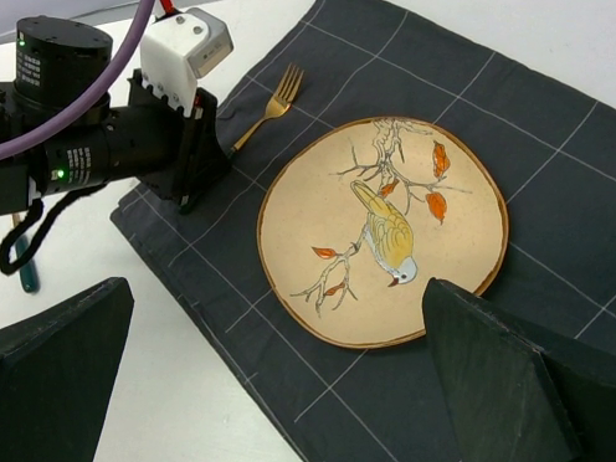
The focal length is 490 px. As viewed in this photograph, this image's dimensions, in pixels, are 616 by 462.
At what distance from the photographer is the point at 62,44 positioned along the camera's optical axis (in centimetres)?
27.9

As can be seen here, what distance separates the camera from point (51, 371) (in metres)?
0.10

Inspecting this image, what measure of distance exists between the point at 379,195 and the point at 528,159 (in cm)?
12.2

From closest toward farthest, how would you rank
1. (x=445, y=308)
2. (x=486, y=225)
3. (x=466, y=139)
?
(x=445, y=308), (x=486, y=225), (x=466, y=139)

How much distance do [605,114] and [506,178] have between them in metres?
0.09

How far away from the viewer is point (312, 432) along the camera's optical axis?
14.74 inches

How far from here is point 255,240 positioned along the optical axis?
0.45m

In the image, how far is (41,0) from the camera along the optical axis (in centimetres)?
68.8

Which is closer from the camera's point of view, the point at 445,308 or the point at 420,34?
the point at 445,308

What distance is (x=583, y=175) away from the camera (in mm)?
387

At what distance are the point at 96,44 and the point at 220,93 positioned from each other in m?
0.25

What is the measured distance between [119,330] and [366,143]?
34.1 centimetres

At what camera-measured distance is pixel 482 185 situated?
0.39 meters

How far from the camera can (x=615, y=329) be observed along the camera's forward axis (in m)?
0.34

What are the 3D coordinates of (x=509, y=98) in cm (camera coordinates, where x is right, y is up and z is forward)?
(17.3, 11.4, 42.9)

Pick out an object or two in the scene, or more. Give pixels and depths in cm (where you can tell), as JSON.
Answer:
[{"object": "dark green handle", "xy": [27, 271]}, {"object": "plate", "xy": [385, 227], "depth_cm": 41.3}]

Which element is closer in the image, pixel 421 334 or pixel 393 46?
pixel 421 334

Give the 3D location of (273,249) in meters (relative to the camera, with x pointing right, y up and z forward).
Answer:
(-0.030, -0.015, 0.425)
